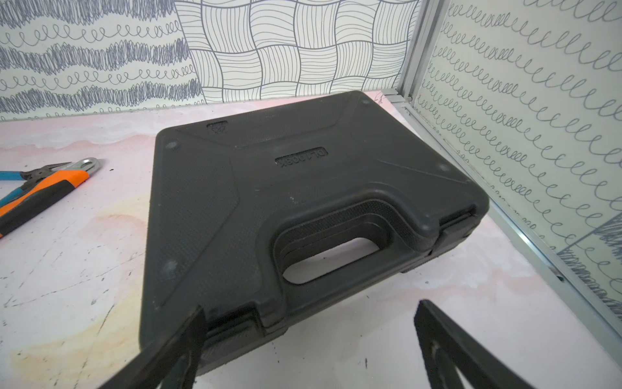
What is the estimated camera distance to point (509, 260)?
193 millimetres

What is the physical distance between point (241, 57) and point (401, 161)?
323 mm

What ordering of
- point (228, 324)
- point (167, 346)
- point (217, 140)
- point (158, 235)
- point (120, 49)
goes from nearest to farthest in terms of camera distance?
point (167, 346)
point (228, 324)
point (158, 235)
point (217, 140)
point (120, 49)

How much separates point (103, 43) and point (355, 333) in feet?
1.542

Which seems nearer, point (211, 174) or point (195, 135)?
point (211, 174)

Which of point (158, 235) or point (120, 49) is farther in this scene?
point (120, 49)

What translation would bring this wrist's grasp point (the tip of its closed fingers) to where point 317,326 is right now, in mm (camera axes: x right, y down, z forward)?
(6, 41, 62)

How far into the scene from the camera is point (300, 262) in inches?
7.39

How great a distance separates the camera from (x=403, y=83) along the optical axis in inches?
17.17

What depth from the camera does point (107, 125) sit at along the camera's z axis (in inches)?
12.61

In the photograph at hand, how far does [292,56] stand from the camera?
0.378m

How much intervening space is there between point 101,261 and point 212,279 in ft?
0.486

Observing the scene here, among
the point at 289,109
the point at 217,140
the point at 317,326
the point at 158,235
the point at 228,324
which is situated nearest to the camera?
the point at 228,324

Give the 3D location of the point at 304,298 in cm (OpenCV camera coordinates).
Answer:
(-0.2, 5.9, 12.8)

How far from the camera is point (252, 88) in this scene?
401mm

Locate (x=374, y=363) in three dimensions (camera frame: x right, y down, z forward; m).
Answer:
(0.044, 0.107, 0.145)

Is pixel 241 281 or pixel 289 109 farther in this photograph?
pixel 289 109

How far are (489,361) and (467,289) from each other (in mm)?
141

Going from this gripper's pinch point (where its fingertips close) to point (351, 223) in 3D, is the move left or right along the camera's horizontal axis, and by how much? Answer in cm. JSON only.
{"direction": "right", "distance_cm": 3.2}

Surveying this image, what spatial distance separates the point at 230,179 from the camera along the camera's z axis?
16.1 cm

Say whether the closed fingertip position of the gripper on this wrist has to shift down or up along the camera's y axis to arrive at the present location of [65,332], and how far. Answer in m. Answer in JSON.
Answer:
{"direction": "down", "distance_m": 0.043}

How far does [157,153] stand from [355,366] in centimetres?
21.3

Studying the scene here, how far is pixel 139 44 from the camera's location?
324mm

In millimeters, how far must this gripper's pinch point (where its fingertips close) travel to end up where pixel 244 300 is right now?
35

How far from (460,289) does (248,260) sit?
171mm

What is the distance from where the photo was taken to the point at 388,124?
8.33 inches

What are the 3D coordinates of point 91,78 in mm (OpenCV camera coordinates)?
(-339, -163, 340)
